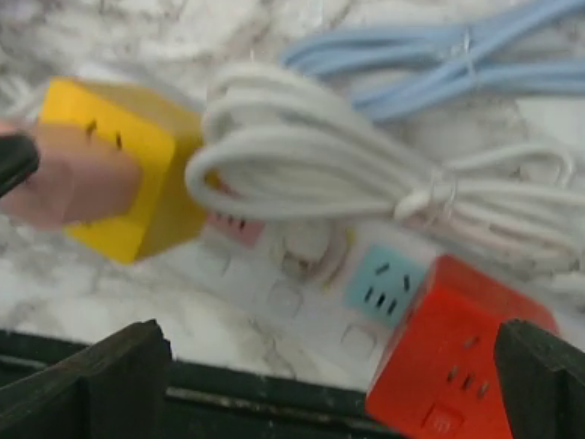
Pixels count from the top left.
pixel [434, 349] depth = 21.3 centimeters
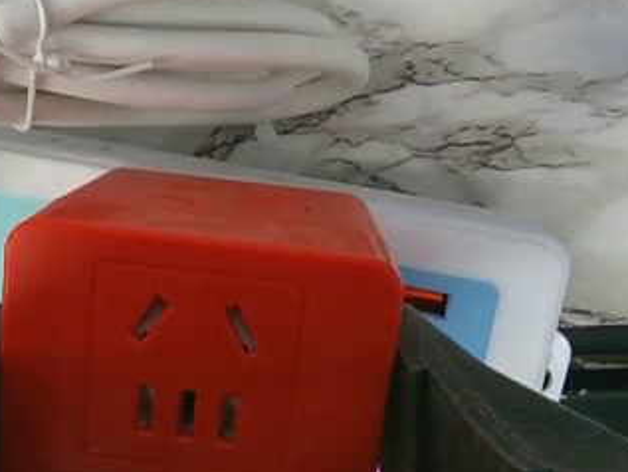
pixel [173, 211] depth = 12.0 centimeters
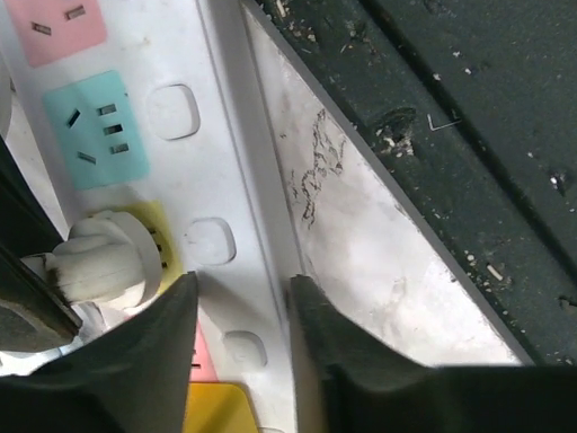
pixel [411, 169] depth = 16.4 centimeters
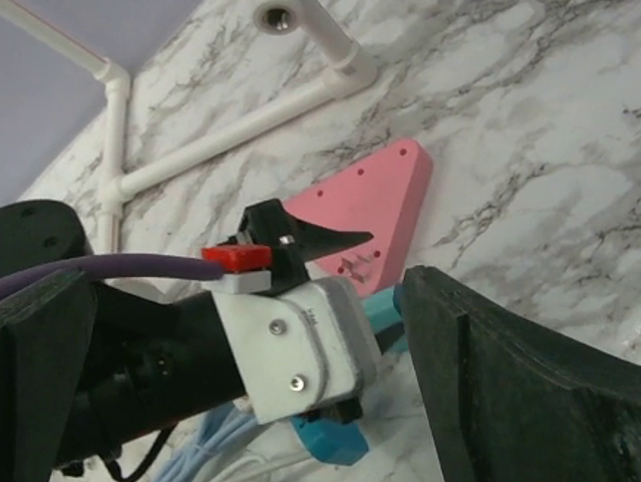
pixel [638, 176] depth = 40.5 centimeters
